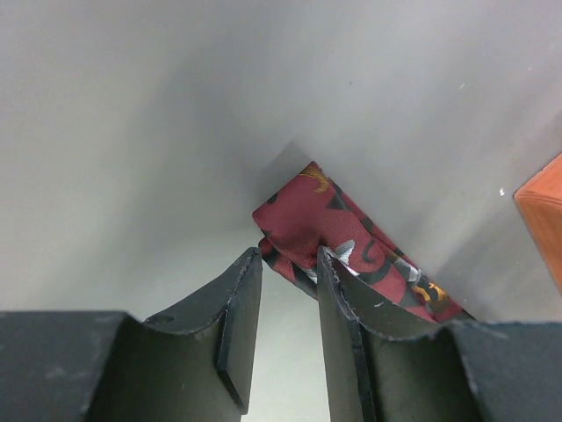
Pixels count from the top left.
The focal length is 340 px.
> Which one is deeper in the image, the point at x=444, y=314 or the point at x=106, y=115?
The point at x=444, y=314.
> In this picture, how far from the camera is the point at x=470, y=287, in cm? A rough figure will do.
21 cm.
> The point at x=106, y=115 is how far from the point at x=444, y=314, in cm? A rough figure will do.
20 cm.
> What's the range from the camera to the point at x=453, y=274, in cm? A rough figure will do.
20 cm.
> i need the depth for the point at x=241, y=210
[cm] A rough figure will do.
16 cm.
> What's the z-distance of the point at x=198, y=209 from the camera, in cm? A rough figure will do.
16 cm.
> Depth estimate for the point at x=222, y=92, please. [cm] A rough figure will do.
14 cm.
